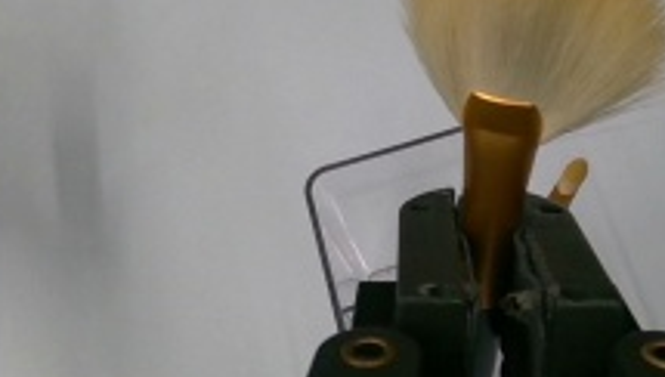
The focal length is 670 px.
(1) Tell me the distance between the camera and the fan brush at (536,13).
Solution: 8.2 centimetres
(2) Is it the case that the spot at (100,230) lies farther from the camera than the spot at (542,267)?
Solution: yes
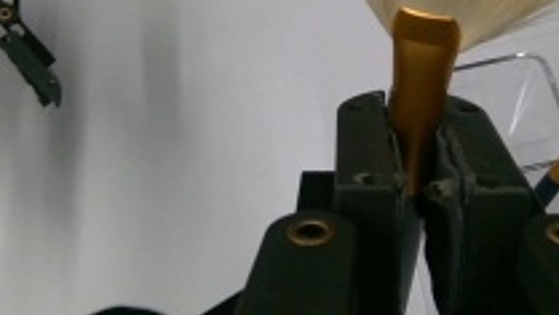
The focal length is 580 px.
(3) Tell me the distance between the camera and the spot at (316,108).
Solution: 33.5 centimetres
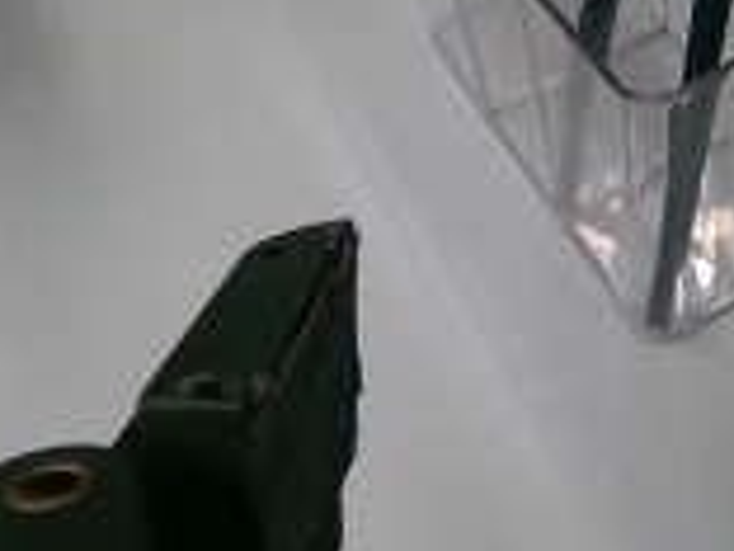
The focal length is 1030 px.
(4) Tell me the distance between the camera and the spot at (698,157).
Solution: 17.9 centimetres
